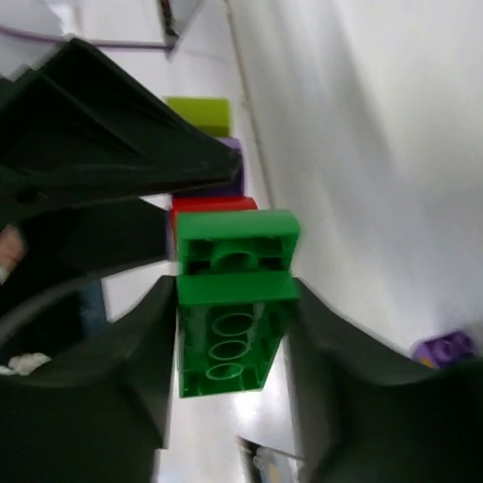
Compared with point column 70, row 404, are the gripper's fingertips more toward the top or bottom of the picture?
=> Top.
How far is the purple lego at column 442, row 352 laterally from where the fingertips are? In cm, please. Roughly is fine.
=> 9 cm to the right.
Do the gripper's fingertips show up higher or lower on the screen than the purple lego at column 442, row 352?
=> Higher.
